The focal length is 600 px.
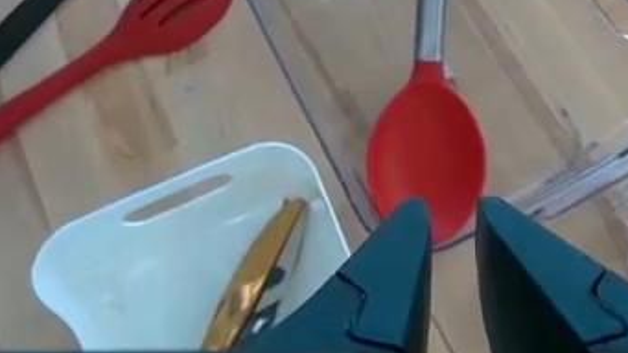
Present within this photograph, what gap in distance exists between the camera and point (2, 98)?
413 millimetres

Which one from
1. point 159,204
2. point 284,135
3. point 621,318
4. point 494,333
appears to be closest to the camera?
point 621,318

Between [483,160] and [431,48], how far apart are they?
0.248ft

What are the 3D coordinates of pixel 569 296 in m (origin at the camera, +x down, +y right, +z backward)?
(0.014, 0.030, -0.067)

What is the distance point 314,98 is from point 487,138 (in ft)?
0.37

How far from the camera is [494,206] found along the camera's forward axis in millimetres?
100

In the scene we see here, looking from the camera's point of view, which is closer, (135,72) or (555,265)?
(555,265)

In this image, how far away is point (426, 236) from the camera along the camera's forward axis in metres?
0.09

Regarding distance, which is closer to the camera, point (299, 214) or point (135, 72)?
point (299, 214)

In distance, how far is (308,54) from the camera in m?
0.40

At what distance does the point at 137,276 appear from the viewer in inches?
14.35

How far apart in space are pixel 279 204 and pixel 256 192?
0.077 ft

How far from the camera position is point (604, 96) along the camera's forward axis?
1.205 ft

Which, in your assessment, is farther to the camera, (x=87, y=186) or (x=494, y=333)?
(x=87, y=186)

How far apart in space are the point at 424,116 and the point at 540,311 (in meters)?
0.29

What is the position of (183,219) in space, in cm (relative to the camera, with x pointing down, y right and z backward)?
(2.3, -6.9, -34.3)

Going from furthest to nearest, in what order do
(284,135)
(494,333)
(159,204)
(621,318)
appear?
(284,135) → (159,204) → (494,333) → (621,318)

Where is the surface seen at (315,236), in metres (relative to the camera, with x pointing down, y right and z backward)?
(0.035, 0.002, -0.361)

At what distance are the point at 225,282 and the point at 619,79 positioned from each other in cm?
27.8

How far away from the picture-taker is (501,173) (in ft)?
1.19

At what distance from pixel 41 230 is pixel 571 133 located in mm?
329

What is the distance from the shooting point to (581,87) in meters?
0.37

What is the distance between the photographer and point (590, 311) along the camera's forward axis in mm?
64
